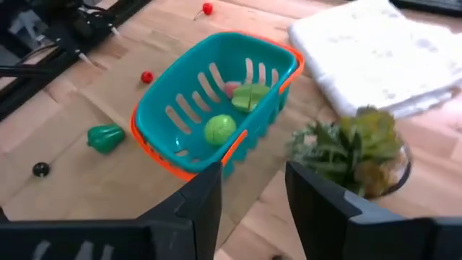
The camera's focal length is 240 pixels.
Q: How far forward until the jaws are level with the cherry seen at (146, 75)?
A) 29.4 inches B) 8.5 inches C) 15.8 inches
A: C) 15.8 inches
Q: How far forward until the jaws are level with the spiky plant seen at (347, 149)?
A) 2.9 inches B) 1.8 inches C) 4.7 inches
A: C) 4.7 inches
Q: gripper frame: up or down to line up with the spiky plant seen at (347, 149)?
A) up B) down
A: B) down
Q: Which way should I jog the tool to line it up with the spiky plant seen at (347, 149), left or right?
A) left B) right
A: B) right
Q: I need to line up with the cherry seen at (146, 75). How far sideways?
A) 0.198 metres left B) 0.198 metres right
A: A) 0.198 metres left
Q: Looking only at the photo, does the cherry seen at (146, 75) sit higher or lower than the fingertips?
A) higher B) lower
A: A) higher
